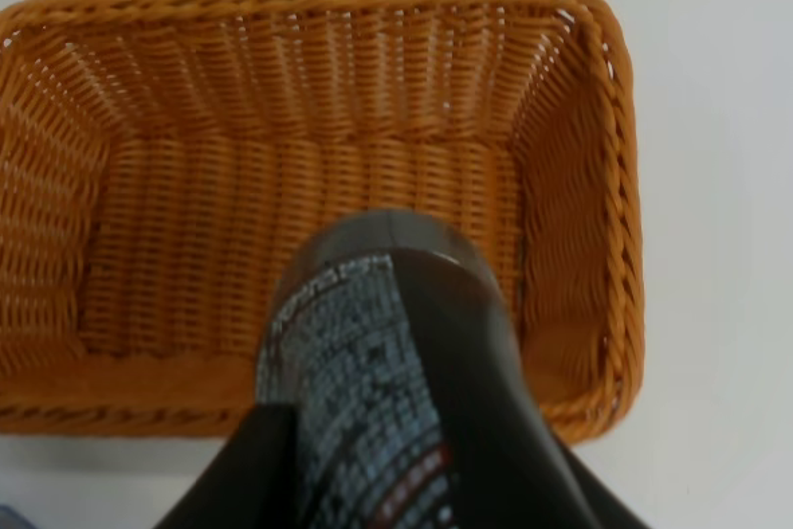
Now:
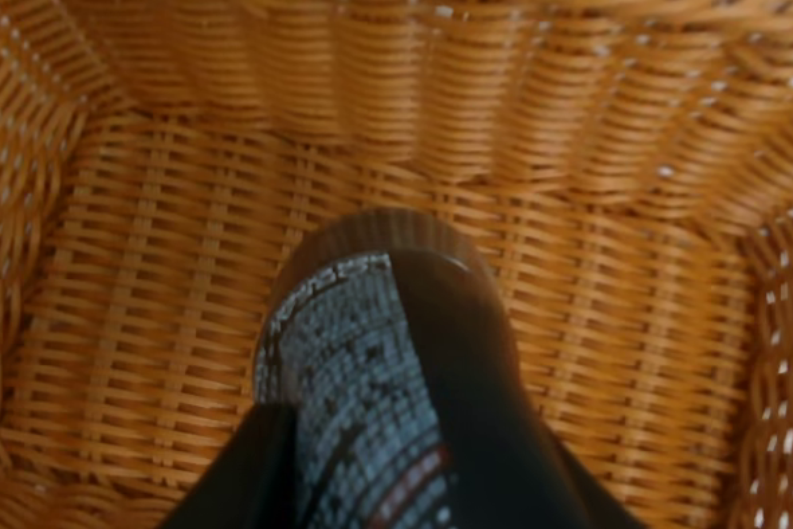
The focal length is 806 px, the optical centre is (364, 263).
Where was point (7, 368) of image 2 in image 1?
[79, 299]
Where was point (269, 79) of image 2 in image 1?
[211, 95]
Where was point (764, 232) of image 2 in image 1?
[517, 135]
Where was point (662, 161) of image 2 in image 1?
[444, 99]
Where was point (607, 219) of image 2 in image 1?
[430, 146]
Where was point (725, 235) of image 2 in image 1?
[497, 141]
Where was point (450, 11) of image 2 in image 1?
[294, 28]
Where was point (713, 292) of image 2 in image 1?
[497, 175]
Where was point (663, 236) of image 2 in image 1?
[462, 149]
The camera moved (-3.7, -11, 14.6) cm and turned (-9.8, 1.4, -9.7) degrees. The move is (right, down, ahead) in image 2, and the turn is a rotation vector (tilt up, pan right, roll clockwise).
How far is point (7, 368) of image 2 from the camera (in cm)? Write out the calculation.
In image 1: (79, 299)
Lens distortion: small
Corrected for the turn = (79, 299) rotated by (9.8, -1.4, 9.7) degrees = (63, 109)
Shift in y = 109 − 368 = -259 px
Pixels from centre = 109 − 263 = -154 px
Depth = (focal length × move down − pixels from centre × move ahead) ÷ shift = (806 × (-11) − (-154) × 14.6) ÷ (-259) = (-8866 − (-2248.4)) ÷ (-259) = -6617.6 ÷ (-259) = 25.6 cm
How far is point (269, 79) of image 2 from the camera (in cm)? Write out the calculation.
In image 1: (211, 95)
Lens distortion: small
Corrected for the turn = (211, 95) rotated by (9.8, -1.4, 9.7) degrees = (226, -83)
Shift in y = -83 − 79 = -162 px
Pixels from centre = -83 − 263 = -346 px
Depth = (focal length × move down − pixels from centre × move ahead) ÷ shift = (806 × (-11) − (-346) × 14.6) ÷ (-162) = (-8866 − (-5051.6)) ÷ (-162) = -3814.4 ÷ (-162) = 23.5 cm
